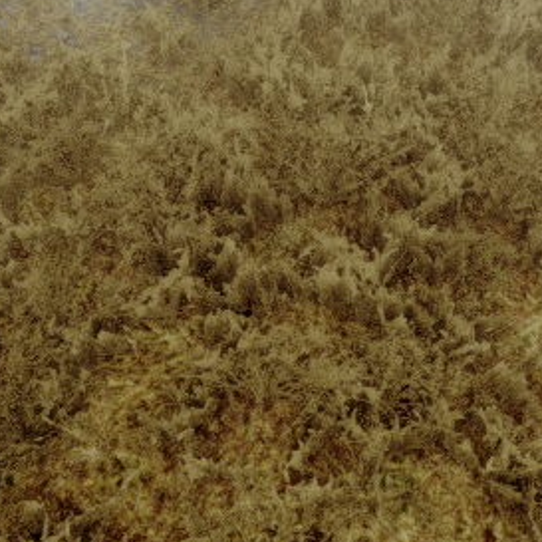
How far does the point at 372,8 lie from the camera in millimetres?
4492

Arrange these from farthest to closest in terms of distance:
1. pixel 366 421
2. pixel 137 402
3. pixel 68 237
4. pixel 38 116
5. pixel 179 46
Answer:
pixel 179 46 → pixel 38 116 → pixel 68 237 → pixel 137 402 → pixel 366 421

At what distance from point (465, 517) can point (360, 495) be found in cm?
58

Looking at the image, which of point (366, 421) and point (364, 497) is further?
point (366, 421)

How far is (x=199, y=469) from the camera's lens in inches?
120

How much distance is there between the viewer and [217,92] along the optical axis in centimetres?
438

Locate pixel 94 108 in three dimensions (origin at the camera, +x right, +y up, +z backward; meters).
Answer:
(-1.09, 1.07, -4.31)

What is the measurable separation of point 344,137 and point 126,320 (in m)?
1.49

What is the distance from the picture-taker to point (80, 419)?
3301 millimetres

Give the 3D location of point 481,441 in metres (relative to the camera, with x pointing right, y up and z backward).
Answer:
(1.09, -0.86, -3.17)

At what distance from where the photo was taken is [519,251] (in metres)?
3.68

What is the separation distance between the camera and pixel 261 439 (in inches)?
128

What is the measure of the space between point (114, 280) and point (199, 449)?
1.06 metres

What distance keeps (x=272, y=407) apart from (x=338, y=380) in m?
0.59

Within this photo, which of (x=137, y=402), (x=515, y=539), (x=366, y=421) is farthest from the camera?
(x=137, y=402)

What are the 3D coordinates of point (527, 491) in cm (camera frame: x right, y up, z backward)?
(124, -106, -296)

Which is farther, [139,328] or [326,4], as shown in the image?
[326,4]

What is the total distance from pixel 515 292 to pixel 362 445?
126cm

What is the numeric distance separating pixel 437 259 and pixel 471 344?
0.53 m

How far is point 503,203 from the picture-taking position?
12.1ft

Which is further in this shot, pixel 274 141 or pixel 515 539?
pixel 274 141

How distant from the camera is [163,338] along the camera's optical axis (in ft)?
11.6

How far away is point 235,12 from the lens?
466 centimetres
